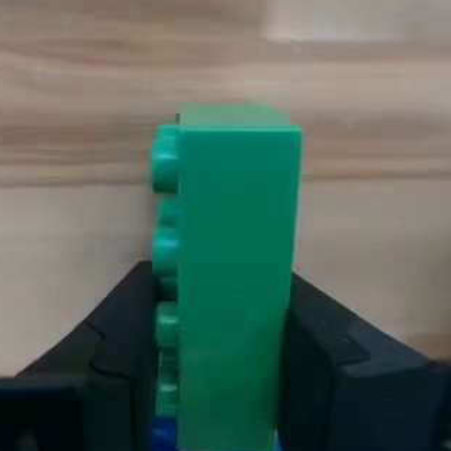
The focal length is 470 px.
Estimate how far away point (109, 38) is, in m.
0.099
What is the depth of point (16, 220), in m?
0.111
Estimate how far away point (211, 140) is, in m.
0.071
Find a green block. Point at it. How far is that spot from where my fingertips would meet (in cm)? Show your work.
Where the fingertips would meet: at (206, 279), depth: about 10.9 cm
Green block: at (227, 155), depth: about 7.2 cm
Ahead = object depth - fingertip depth = 7.2 - 10.9 = -3.7 cm
Right of the fingertips: about 0.0 cm
Down from the fingertips: about -2.5 cm
Total distance = sqrt(ahead^2 + right^2 + down^2) = sqrt((-3.7)^2 + 0.0^2 + (-2.5)^2) = 4.5 cm
